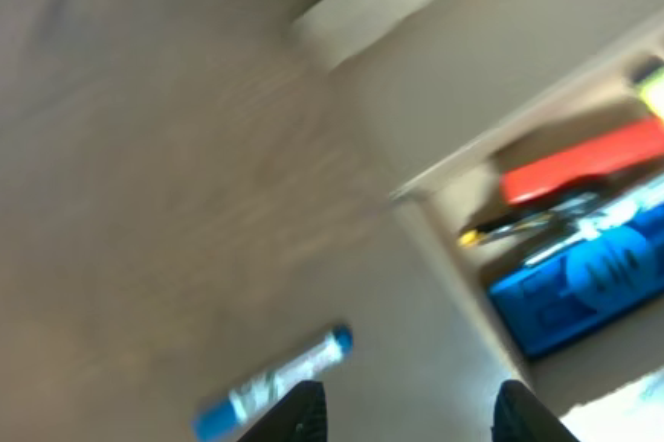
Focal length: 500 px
Operator: How big is the sideways gap from the hand to the blue marker at x=251, y=398, and which way? Give it in millimeters.
Robot: left by 111 millimetres
Operator: remaining end effector advance to the blue marker at x=251, y=398? Give it in millimeters.
Robot: 196 millimetres
